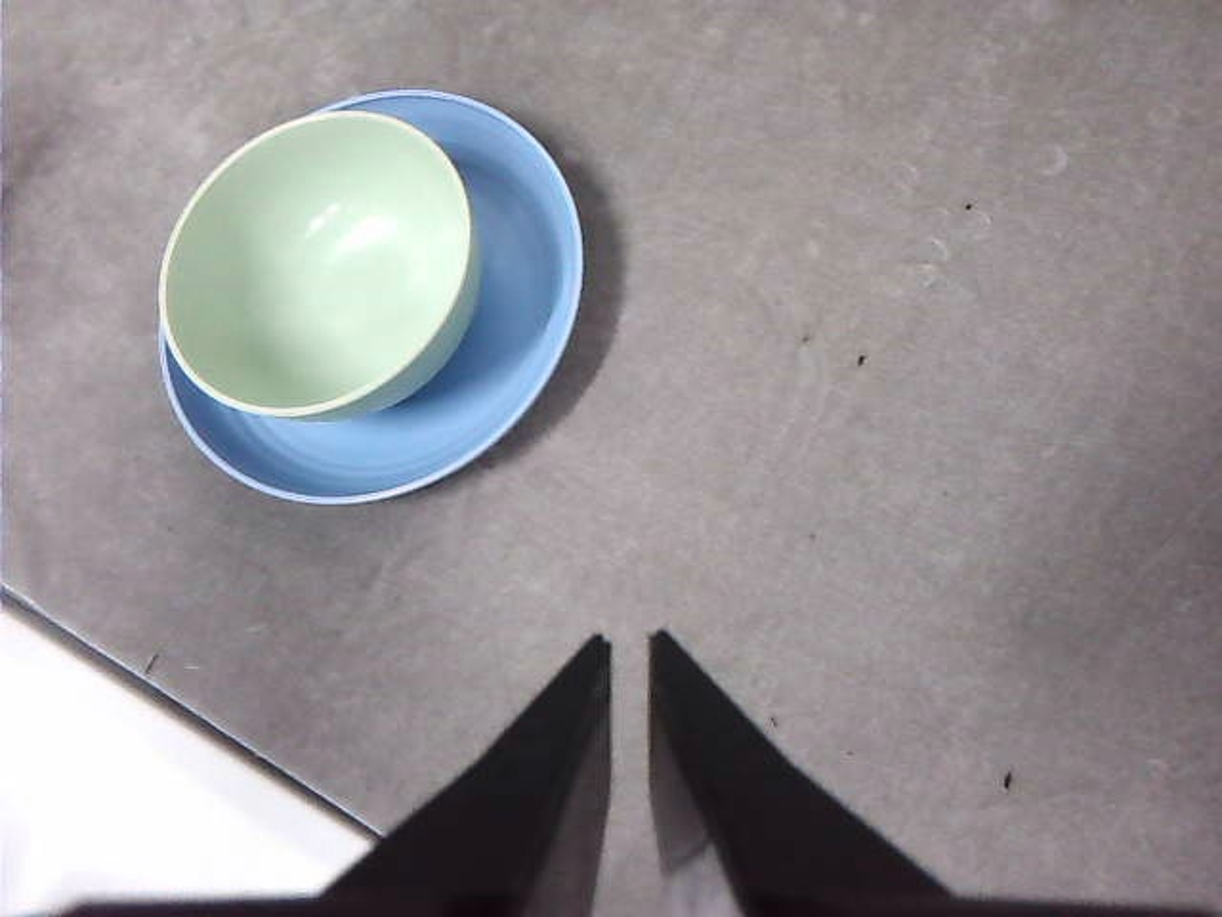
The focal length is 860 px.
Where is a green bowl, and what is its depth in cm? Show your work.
Pixel: (319, 266)
Edge pixels: (163, 266), (478, 266)
Size in the image = 478 - 163 = 315 px
Physical size ~ 13.8 cm
Distance from the camera = focal length * physical size / size in the image = 860 * 13.8 / 315 = 37.7 cm
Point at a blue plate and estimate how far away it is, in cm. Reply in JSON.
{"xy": [375, 457], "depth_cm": 37.8}
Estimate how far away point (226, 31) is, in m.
0.479
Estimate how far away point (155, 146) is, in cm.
46.5
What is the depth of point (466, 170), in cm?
41.5
